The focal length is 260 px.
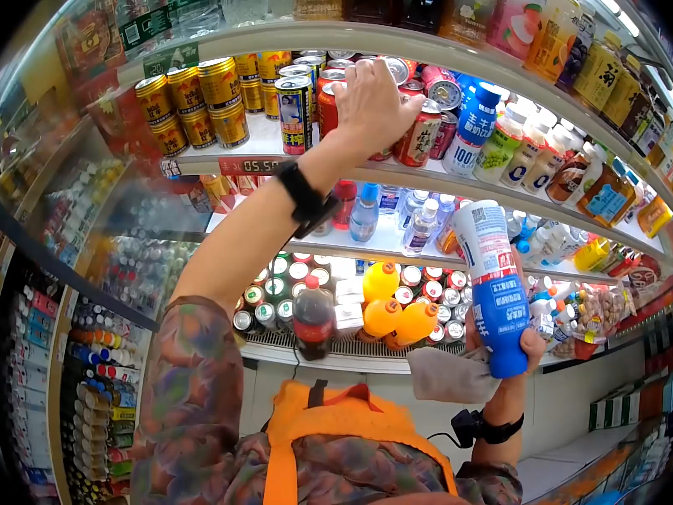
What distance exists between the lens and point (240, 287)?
0.792 feet

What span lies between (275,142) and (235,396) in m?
0.415

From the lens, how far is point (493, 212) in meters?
0.219

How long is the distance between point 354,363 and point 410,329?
26.2 cm

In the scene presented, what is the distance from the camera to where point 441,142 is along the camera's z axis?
0.396 meters

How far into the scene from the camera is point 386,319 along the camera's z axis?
2.014 feet

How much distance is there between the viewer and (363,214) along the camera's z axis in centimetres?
58.4

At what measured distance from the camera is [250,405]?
3.885 feet

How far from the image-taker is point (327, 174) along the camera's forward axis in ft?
0.770

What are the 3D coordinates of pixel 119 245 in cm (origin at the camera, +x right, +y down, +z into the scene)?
(-85.3, -3.2, 75.2)

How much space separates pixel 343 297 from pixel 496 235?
47.1 cm

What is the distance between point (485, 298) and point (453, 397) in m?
0.125

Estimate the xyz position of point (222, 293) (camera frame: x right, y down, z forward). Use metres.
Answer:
(-0.110, 0.039, 0.231)

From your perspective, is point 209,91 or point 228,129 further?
point 228,129

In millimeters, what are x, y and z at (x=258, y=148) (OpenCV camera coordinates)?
(-143, -192, 436)

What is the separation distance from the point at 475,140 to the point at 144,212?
1.173 metres

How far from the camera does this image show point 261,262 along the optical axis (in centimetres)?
24.2

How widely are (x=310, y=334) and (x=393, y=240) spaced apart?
320mm

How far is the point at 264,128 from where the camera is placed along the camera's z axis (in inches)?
18.37
